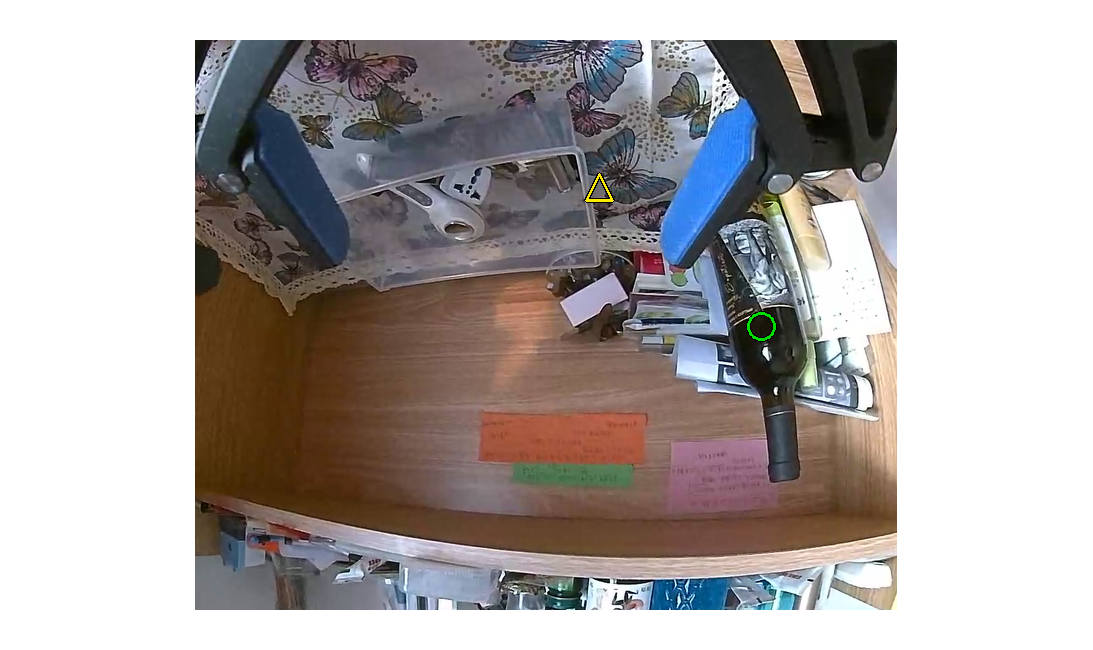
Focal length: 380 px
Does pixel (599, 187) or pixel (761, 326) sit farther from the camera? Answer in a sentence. In this photo, of pixel (599, 187) and pixel (761, 326), the more distant one is pixel (599, 187).
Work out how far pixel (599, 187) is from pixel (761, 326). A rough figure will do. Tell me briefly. Between pixel (599, 187) and pixel (761, 326), the distance is 202 mm.
